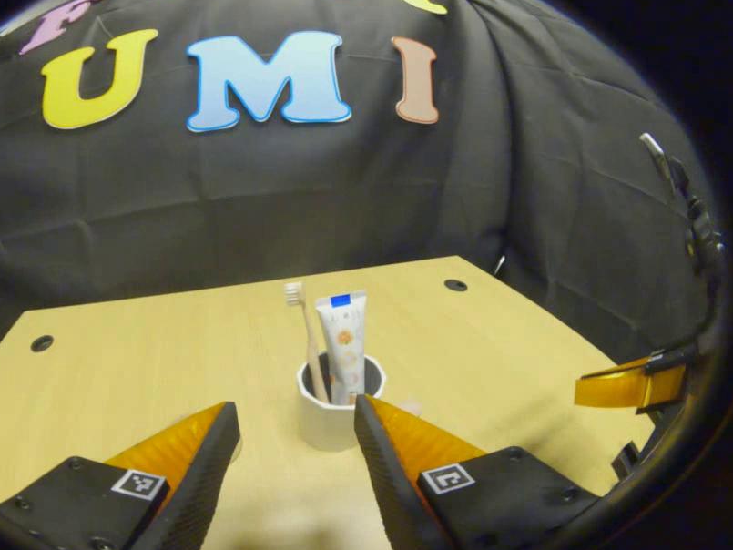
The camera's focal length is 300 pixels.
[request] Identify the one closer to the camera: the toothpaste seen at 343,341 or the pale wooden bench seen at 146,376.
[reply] It's the toothpaste.
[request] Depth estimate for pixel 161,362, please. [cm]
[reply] It's about 33.8 cm away.
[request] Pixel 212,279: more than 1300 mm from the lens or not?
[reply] nope
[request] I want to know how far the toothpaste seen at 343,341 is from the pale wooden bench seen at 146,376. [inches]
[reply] About 12.3 in apart.
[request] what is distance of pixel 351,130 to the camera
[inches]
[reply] Estimated at 27.6 in.
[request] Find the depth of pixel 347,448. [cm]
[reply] Roughly 26.5 cm.
